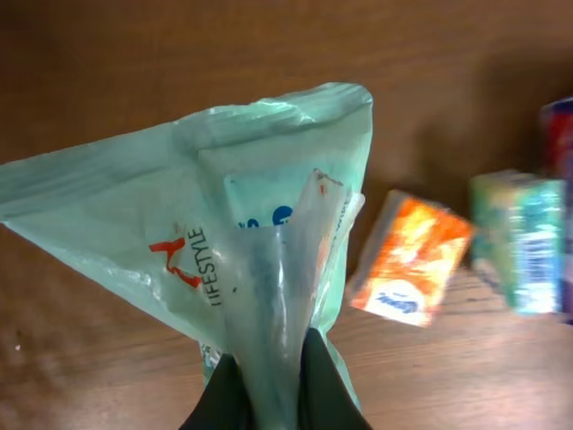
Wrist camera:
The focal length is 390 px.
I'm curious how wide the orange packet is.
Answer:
56 mm.
